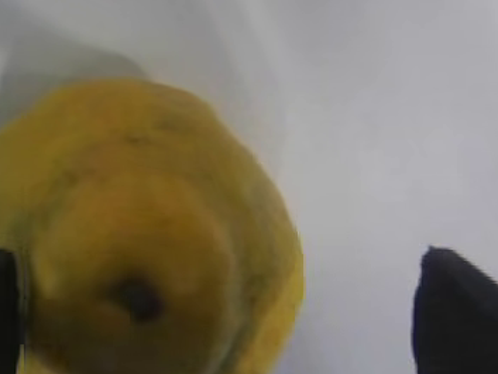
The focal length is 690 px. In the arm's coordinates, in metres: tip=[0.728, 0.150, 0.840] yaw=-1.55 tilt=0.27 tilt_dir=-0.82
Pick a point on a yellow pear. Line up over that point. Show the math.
Yellow pear: at (146, 226)
Where the gripper would land: (217, 300)
Error right in the picture ≈ -0.014 m
Error up in the picture ≈ 0.020 m
Picture right, in the arm's axes = (cos(yaw), sin(yaw)) = (cos(-1.55), sin(-1.55)) = (0.021, -1.000)
Picture up, in the arm's axes = (-sin(yaw), cos(yaw)) = (1.000, 0.021)
Move = error right × picture right + error up × picture up = -0.014 × (0.021, -1.000) + 0.020 × (1.000, 0.021) = (0.020, 0.014) m
Goal = tip + move = (0.728, 0.150) + (0.020, 0.014) = (0.748, 0.164) m
Length of the move = √(0.020² + 0.014²) = 0.024 m
Lined up before moving (within 0.02 m)? 0.024 ≥ 0.02, so no
